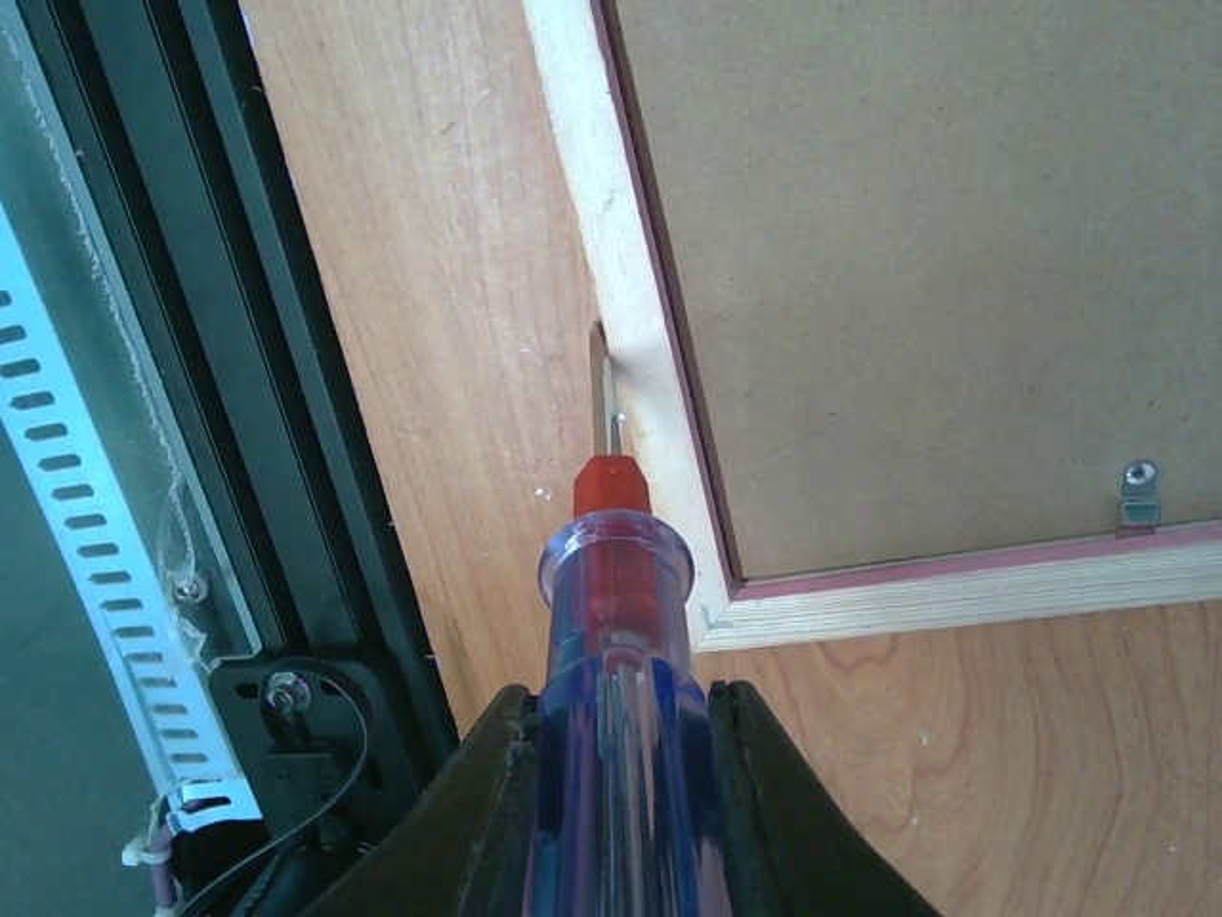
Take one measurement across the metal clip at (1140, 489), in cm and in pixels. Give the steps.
Physical span ~ 1.9 cm
Endpoints: (1138, 533), (1143, 458)
Span in pixels = sqrt((1143 - 1138)**2 + (533 - 458)**2) = 75 px
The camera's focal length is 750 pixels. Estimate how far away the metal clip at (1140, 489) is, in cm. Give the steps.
Distance = focal length * physical span / span in pixels = 750 * 1.9 / 75 = 19.0 cm
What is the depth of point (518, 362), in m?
0.209
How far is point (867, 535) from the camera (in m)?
0.203
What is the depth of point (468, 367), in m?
0.213
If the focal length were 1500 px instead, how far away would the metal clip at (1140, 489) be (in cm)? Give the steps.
Distance = focal length * physical span / span in pixels = 1500 * 1.9 / 75 = 38.0 cm
